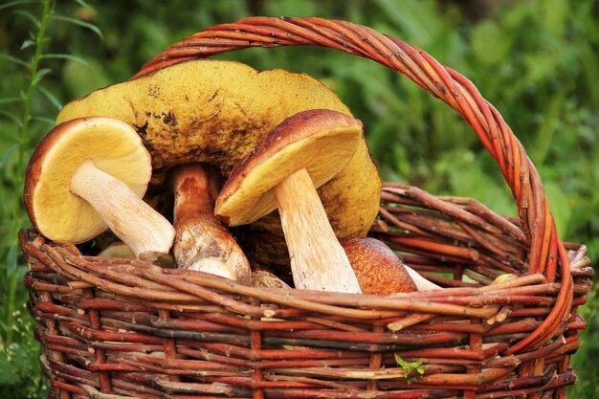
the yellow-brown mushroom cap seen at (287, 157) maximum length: 79 millimetres
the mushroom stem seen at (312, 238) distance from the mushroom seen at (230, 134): 89 millimetres
